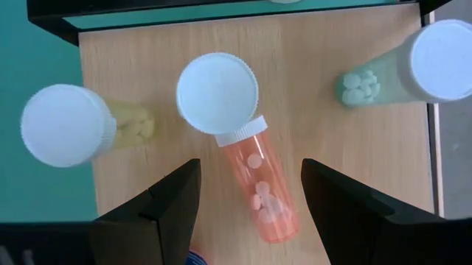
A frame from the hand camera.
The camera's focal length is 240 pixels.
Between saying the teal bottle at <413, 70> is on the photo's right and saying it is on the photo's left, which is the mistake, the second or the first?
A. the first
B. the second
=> B
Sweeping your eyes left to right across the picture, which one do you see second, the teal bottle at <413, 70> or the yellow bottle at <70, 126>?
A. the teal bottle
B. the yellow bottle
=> A
